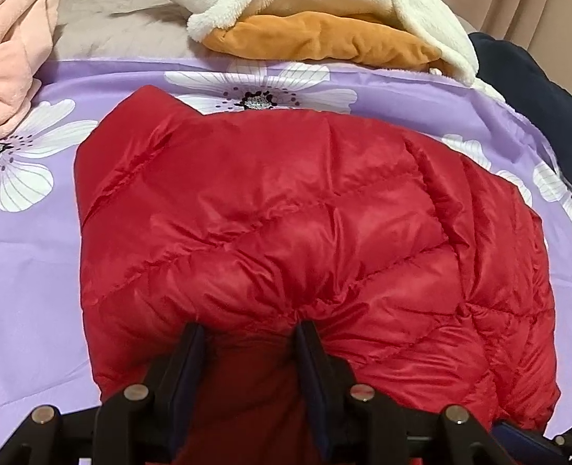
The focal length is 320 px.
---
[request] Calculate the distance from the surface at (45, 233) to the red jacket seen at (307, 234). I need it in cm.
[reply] 22.5
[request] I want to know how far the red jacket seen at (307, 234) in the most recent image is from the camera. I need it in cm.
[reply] 12.1
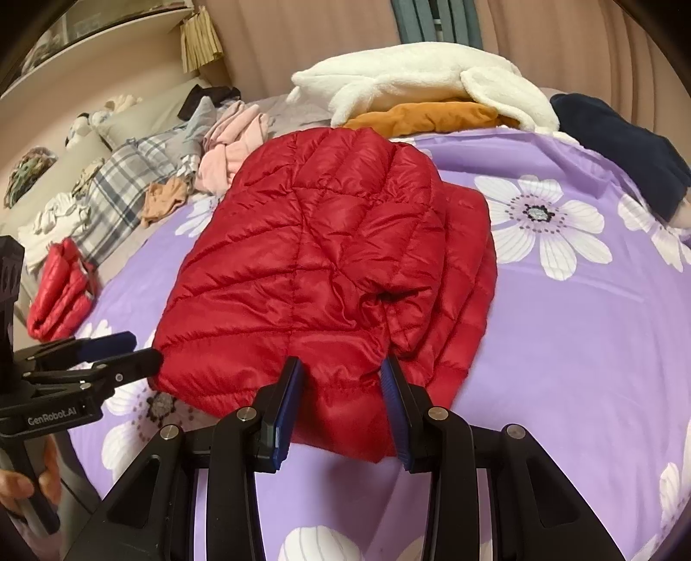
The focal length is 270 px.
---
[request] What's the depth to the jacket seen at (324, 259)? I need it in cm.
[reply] 14.4
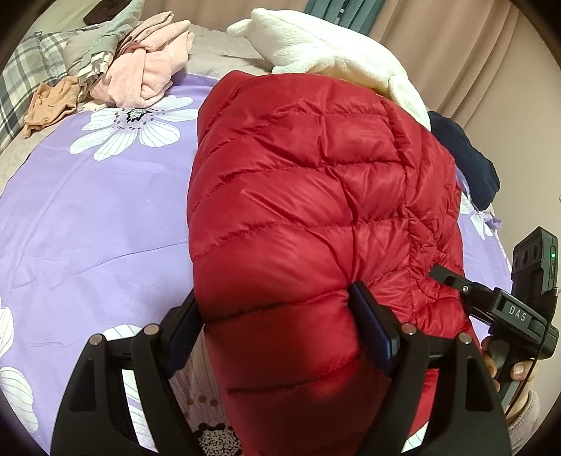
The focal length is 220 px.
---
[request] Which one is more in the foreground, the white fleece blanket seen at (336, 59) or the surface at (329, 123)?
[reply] surface at (329, 123)
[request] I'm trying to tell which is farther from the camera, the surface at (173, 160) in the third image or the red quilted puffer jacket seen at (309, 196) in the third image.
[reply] surface at (173, 160) in the third image
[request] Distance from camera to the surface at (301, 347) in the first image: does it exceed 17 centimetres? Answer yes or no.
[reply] no
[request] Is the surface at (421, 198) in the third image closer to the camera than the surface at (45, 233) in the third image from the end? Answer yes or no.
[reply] yes
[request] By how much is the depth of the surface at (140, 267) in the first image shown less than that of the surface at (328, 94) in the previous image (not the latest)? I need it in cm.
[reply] 30.9
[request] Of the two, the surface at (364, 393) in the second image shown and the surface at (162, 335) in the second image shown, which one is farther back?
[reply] surface at (162, 335) in the second image shown
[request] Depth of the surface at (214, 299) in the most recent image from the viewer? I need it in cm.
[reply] 9.0
